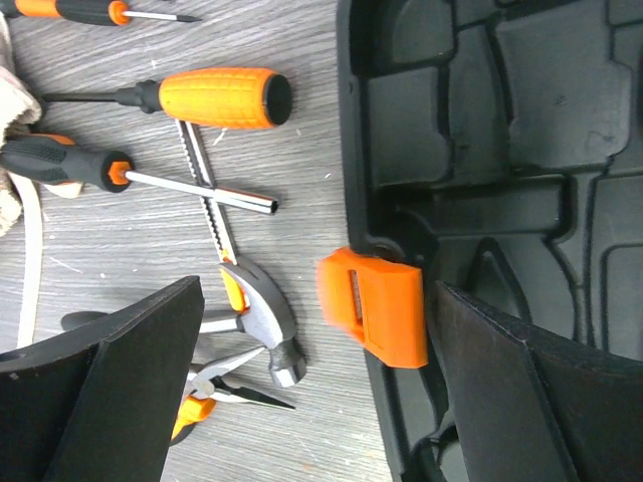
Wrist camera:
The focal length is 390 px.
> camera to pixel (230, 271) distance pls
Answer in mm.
208
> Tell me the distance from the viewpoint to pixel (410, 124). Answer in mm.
135
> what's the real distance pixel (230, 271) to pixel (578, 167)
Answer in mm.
159
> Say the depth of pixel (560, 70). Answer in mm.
114
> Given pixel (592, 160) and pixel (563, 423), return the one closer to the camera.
pixel (563, 423)
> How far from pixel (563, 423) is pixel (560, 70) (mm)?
98
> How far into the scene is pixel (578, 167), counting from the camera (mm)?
119
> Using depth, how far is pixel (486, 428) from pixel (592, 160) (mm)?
83
